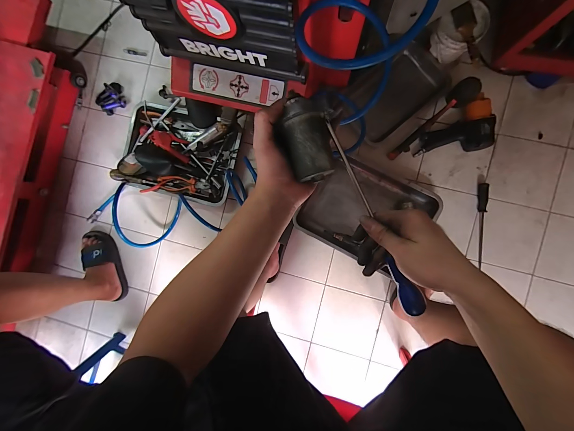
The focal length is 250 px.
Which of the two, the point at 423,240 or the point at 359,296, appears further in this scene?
the point at 359,296

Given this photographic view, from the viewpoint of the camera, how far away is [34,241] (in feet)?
2.98

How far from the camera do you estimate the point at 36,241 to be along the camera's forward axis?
91.4 cm

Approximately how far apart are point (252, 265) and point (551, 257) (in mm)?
976

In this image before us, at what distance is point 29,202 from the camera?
0.87 meters

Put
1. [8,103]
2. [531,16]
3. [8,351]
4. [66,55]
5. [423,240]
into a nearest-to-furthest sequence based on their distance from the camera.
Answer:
[423,240], [8,351], [531,16], [8,103], [66,55]

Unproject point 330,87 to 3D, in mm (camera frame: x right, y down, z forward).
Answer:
(142, -415, 800)

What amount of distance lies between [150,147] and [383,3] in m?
0.75

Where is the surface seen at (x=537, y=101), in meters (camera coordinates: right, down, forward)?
(0.781, -0.356, 0.769)

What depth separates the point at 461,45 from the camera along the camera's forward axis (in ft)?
2.21

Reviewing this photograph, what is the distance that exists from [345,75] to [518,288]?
857 millimetres

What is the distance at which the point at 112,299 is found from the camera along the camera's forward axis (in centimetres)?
85.1

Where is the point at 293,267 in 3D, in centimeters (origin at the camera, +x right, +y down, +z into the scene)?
(2.3, 17.6, 83.7)

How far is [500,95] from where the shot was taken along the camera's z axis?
77.5 centimetres

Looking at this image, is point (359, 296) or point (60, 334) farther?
point (60, 334)

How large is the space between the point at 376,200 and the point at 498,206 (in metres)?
0.37

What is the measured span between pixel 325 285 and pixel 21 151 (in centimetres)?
102.8

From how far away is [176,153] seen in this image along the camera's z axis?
2.719ft

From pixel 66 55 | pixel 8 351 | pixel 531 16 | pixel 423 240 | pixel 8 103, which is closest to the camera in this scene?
pixel 423 240

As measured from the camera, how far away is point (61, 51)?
908 mm

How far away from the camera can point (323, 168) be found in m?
0.28

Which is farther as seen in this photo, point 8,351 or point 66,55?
point 66,55

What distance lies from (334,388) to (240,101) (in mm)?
942
